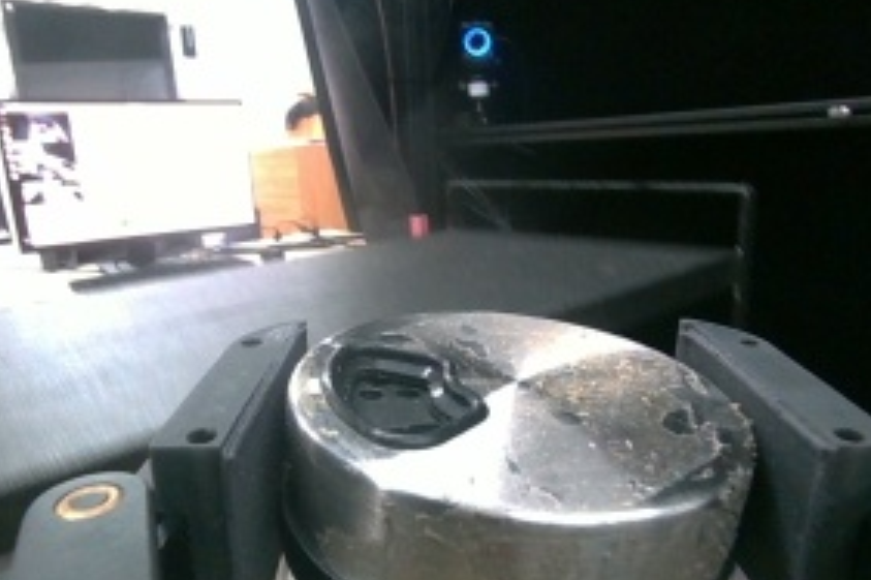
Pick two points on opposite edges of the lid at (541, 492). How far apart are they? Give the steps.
Real size ≈ 5.0 cm
Edges: (289, 485), (742, 499)
Size in pixels = √((742 − 289)² + (499 − 485)²) = 453 px
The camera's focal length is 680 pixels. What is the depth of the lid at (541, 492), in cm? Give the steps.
Distance from the camera = focal length × real size ÷ size in pixels = 680 × 5.0 ÷ 453 = 7.5 cm
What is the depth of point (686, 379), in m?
0.091
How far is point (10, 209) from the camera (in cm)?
156.3
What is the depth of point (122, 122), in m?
1.678
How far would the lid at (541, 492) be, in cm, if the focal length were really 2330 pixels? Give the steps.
Distance from the camera = focal length × real size ÷ size in pixels = 2330 × 5.0 ÷ 453 = 25.7 cm
